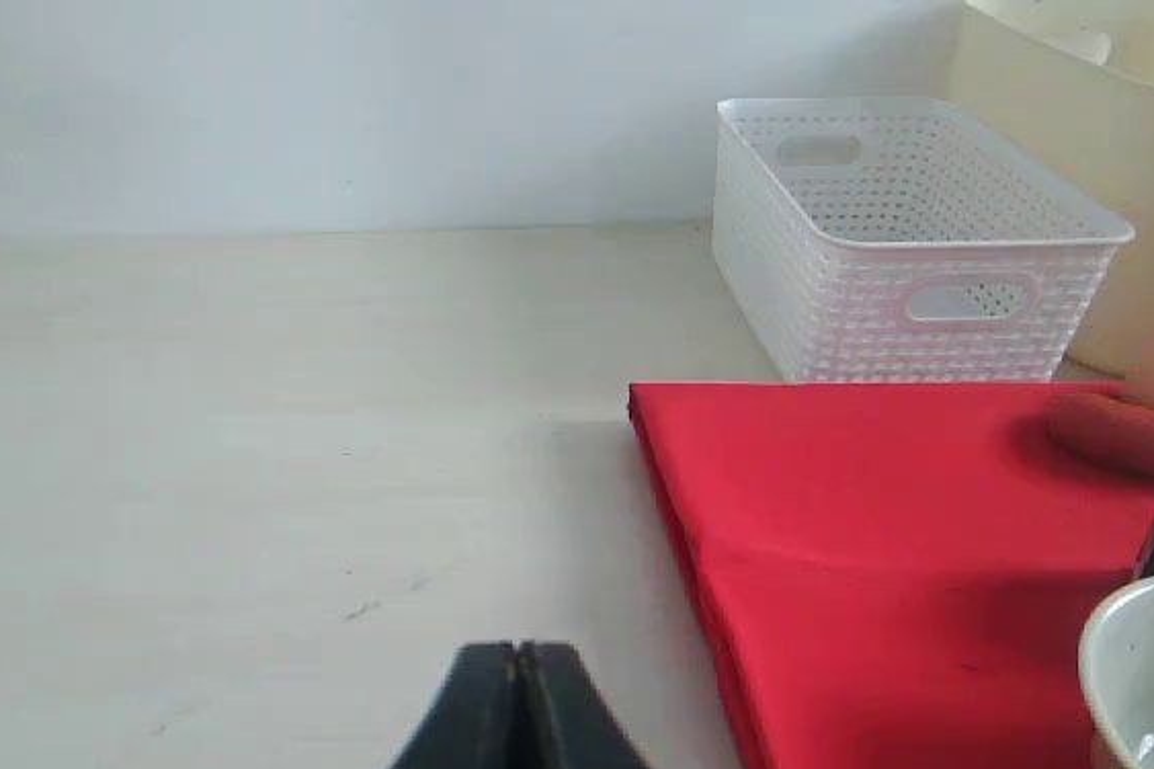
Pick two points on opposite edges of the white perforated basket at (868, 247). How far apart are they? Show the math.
Real span ≈ 22.5 cm
Edge pixels: (714, 239), (1130, 239)
Apparent span = 1130 - 714 = 416 px
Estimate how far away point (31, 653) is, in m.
0.362
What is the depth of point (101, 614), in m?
0.378
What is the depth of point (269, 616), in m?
0.377
